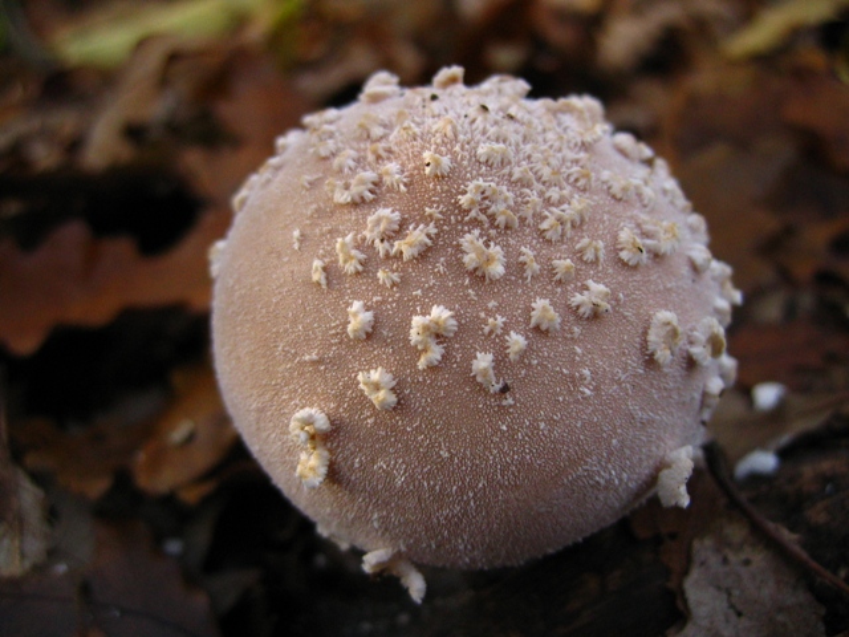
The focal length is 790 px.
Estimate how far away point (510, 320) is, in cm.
5.8
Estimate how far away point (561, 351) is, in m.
0.058
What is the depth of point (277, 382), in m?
0.060
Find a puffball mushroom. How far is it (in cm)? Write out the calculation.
Location: (467, 321)
Edges: (212, 266), (730, 381)
Apparent size = sqrt((730 - 212)^2 + (381 - 266)^2) = 531 px
Real size: about 4.0 cm
Depth = focal length * real size / apparent size = 790 * 4.0 / 531 = 6.0 cm
